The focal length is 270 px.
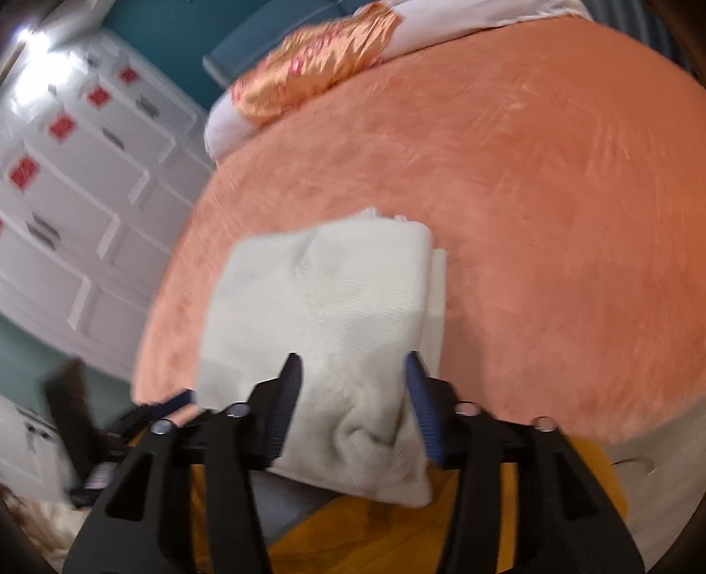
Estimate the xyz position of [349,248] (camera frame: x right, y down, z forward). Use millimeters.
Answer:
(-3, -33, 228)

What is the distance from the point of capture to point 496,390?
0.165 meters

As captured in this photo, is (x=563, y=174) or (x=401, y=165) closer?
(x=563, y=174)

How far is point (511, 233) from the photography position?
0.693 feet

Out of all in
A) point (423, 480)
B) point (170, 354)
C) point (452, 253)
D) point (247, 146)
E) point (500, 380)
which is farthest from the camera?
point (247, 146)

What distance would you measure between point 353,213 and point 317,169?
197 mm

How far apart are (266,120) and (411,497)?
1227 mm

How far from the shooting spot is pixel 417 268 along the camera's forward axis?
190 mm

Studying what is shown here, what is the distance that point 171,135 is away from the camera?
1440mm

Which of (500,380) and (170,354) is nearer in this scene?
(500,380)

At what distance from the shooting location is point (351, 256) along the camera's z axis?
0.223 metres

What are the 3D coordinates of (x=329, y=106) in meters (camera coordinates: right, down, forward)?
(-0.068, -0.526, 0.665)

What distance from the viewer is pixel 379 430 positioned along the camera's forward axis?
0.504 ft

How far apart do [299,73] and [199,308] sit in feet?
2.816

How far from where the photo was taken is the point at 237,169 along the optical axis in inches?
34.25

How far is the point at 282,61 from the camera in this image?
738mm

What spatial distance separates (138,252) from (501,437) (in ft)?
5.537

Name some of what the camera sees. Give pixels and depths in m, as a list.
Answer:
- garment (335, 309): 0.204 m
